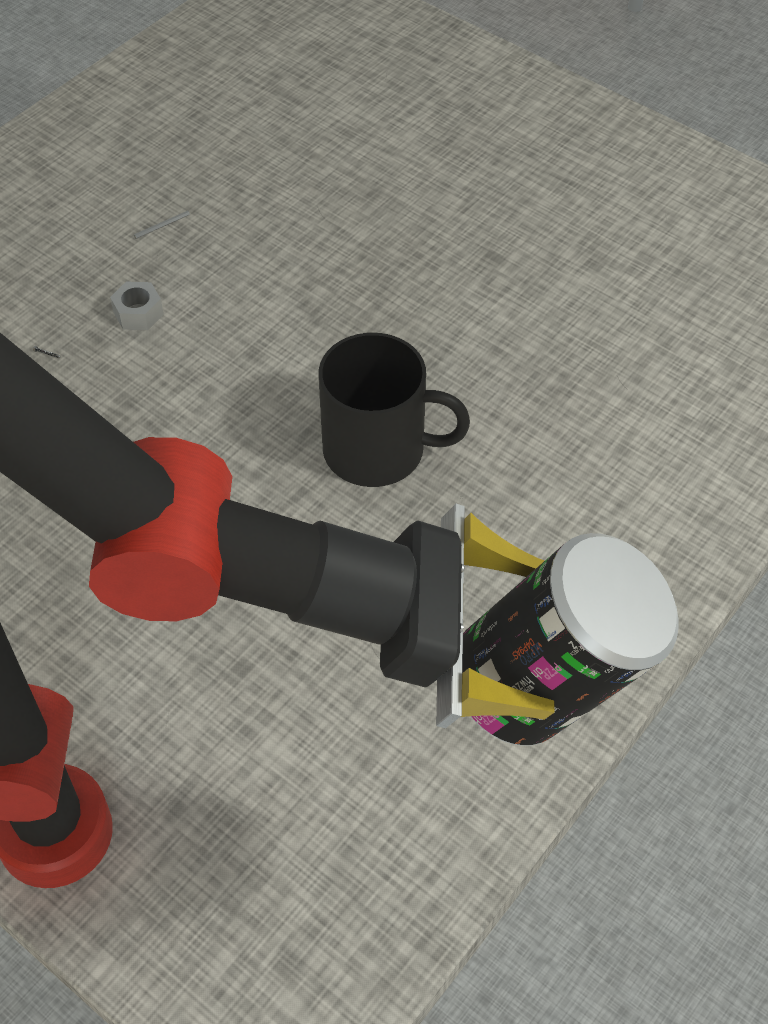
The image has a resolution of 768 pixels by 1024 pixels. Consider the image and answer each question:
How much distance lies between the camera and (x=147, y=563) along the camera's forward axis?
615mm

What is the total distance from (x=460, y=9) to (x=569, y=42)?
0.235 m

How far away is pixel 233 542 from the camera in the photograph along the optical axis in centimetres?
63.9

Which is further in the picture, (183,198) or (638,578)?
(183,198)

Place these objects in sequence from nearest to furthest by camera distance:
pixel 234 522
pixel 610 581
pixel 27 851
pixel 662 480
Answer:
pixel 234 522 → pixel 610 581 → pixel 27 851 → pixel 662 480

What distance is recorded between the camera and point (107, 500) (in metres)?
0.601

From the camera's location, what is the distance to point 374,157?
1.357 m

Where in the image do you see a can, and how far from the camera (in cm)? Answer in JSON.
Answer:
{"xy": [573, 633], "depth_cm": 66.1}

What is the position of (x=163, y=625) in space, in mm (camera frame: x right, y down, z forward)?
(-165, 85, 1048)

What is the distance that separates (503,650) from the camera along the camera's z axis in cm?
70.4

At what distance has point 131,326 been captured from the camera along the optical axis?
1.220 meters

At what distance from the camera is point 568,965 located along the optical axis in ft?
5.516

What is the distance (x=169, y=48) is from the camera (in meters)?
1.456

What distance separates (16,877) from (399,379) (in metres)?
0.478

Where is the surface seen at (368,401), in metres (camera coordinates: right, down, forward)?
(-0.013, -0.092, 1.161)

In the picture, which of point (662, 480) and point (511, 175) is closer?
point (662, 480)

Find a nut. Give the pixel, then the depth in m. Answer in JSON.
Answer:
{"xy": [134, 297], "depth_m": 1.235}

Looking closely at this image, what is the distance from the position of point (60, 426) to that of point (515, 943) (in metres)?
1.286

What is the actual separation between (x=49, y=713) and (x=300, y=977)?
0.237 metres
